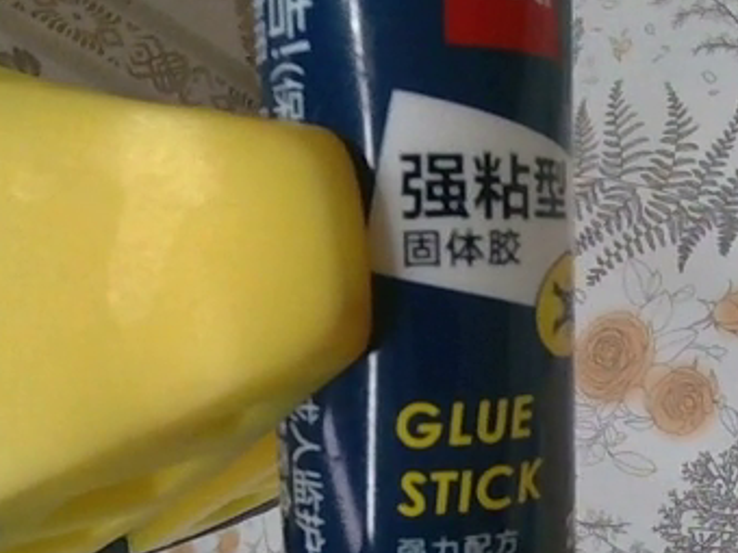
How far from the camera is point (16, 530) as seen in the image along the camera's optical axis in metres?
0.07

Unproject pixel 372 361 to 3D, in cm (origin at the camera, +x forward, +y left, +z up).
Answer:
(5.9, 0.0, -0.6)

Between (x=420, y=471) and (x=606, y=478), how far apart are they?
0.933 feet

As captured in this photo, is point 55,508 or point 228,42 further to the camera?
point 228,42

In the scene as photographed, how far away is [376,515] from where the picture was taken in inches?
2.34

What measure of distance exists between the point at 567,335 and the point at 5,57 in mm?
619

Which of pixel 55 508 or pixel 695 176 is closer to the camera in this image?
pixel 55 508

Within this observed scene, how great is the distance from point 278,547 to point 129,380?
43.3cm

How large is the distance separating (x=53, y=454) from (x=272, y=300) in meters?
0.02

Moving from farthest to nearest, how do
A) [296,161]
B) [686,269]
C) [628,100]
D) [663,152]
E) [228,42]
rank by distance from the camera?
[228,42], [628,100], [663,152], [686,269], [296,161]

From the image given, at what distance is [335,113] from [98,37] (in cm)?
61.8

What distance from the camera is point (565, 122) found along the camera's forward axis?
6.4 cm

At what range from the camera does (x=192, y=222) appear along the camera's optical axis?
0.188ft

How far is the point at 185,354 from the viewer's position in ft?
0.19

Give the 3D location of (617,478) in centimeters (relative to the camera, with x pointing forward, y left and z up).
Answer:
(31.7, -9.7, -7.8)

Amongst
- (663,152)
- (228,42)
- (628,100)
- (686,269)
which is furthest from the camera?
(228,42)

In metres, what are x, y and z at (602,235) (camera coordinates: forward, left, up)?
(0.372, -0.104, 0.019)

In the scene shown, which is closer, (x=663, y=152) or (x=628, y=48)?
(x=663, y=152)

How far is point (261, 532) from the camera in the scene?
0.48 metres

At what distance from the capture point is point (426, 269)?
0.191 ft

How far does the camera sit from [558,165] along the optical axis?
0.06 metres

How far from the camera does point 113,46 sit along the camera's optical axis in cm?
63.8
